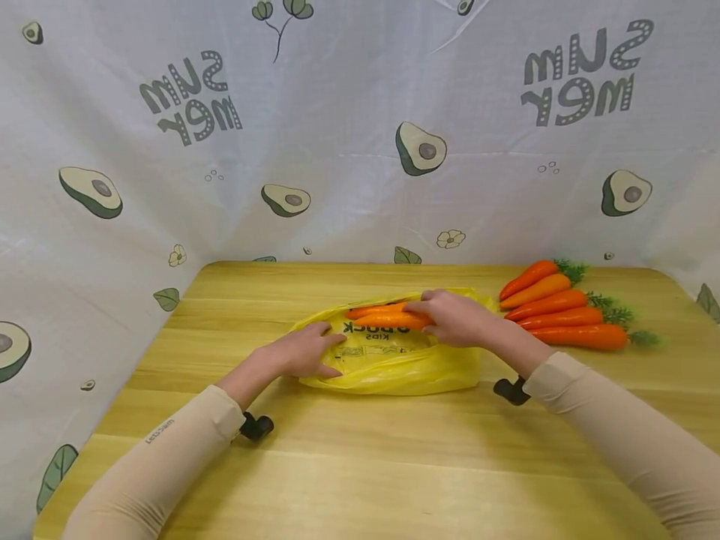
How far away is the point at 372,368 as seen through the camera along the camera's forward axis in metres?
0.553

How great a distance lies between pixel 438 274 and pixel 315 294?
10.48 inches

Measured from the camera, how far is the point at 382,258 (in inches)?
30.74

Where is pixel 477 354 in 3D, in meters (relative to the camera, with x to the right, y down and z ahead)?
(0.187, 0.149, 0.575)

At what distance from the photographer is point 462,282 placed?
28.39 inches

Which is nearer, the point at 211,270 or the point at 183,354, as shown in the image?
the point at 183,354

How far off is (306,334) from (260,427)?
157 millimetres

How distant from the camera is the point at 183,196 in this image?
0.643 m

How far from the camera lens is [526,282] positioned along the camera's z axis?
697 mm

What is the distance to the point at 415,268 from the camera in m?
0.775

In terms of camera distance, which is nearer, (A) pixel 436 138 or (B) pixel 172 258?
(A) pixel 436 138

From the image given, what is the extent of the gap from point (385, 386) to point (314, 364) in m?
0.111

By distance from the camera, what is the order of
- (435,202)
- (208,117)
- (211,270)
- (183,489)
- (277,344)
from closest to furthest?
(183,489) → (277,344) → (208,117) → (435,202) → (211,270)

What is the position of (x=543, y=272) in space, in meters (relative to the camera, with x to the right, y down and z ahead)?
(0.359, 0.006, 0.714)

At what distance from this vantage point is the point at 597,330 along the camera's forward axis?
59.1 cm

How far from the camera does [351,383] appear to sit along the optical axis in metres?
0.523

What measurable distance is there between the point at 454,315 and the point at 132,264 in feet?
1.722

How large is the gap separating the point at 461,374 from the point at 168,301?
1.841ft

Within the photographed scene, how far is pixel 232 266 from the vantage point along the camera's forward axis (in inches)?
31.56

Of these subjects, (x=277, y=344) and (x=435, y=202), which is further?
(x=435, y=202)

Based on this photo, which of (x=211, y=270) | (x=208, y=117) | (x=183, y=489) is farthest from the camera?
(x=211, y=270)

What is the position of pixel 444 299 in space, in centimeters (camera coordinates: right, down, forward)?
(12.2, 4.8, 51.9)

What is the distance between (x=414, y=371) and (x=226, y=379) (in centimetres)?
26.9
